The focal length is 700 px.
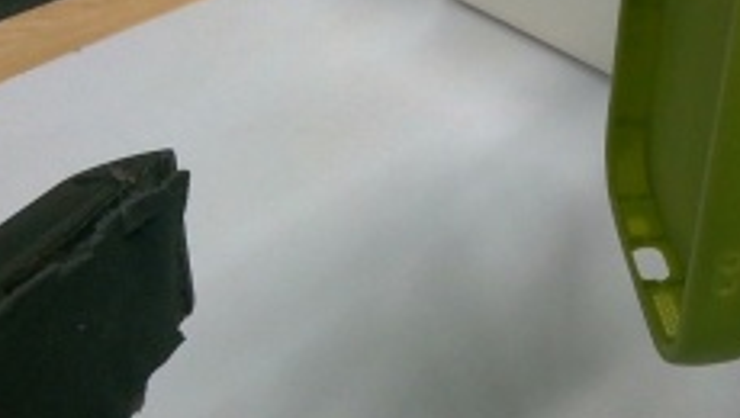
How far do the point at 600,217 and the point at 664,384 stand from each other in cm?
7.6

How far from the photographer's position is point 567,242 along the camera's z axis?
275 millimetres

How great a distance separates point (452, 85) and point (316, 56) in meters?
0.08

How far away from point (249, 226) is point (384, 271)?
2.40 inches

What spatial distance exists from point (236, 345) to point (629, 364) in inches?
5.42

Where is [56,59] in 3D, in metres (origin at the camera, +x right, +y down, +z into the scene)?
(-0.163, -0.080, 0.388)

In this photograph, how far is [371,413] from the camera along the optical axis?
0.24 m

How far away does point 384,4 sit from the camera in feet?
1.32

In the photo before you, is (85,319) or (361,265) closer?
(85,319)

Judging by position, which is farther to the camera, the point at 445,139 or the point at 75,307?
the point at 445,139

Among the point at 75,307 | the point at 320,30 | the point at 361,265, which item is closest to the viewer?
the point at 75,307

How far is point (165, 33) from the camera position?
39.7cm

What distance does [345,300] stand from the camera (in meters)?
0.27

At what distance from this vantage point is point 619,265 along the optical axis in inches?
10.43

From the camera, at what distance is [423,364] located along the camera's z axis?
0.25 metres

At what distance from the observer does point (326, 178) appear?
12.22 inches

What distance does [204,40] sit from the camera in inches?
15.38

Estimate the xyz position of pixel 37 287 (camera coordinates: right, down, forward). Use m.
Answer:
(-0.028, 0.007, 0.066)

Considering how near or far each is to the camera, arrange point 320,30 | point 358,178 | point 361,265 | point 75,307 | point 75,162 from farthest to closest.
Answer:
1. point 320,30
2. point 75,162
3. point 358,178
4. point 361,265
5. point 75,307

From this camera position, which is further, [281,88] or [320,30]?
[320,30]

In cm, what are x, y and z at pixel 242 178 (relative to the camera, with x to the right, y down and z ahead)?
(-5.4, -1.4, 31.5)

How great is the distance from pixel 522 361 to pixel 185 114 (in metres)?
0.20
